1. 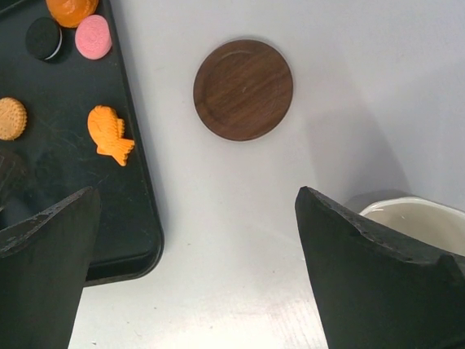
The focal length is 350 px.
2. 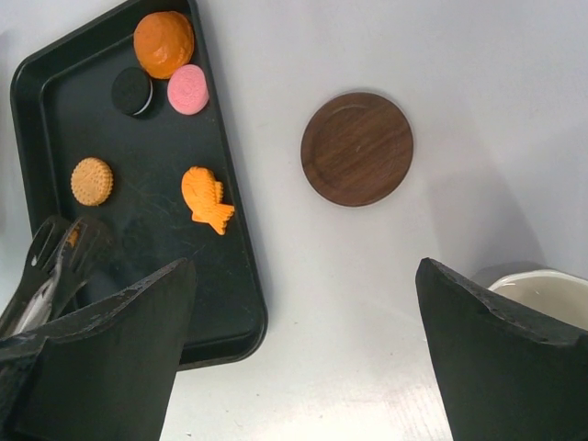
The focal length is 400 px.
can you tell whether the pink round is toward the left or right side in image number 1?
left

